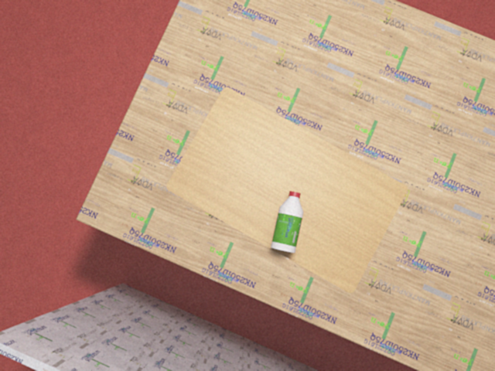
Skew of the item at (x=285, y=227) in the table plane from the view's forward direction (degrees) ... 12 deg
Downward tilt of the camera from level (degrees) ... 84 deg
